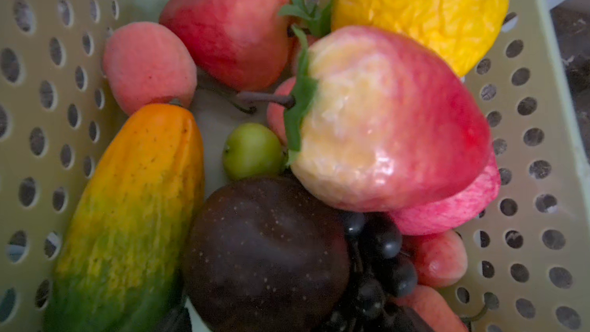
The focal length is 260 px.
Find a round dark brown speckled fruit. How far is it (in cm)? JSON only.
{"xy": [265, 260], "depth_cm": 7.8}
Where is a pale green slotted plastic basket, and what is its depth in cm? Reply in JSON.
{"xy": [19, 120], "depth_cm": 7.4}
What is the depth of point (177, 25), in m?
0.129
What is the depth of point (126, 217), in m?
0.090
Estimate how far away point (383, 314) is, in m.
0.119
